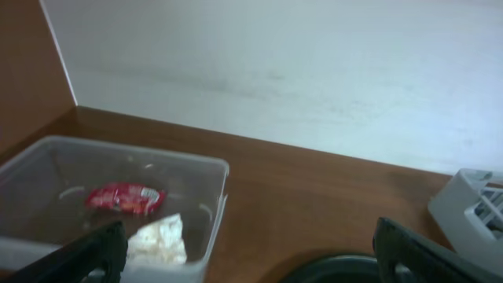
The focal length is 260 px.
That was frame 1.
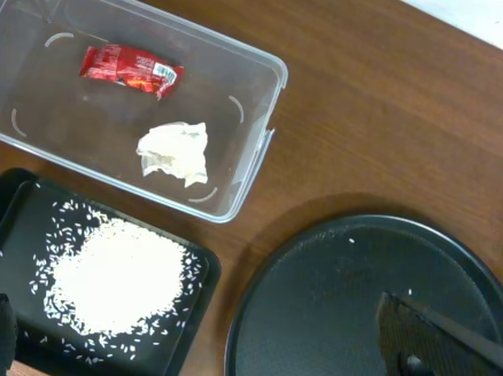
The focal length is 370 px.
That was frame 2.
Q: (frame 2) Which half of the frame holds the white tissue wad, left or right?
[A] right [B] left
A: [B]
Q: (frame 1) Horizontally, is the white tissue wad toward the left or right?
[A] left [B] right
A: [A]
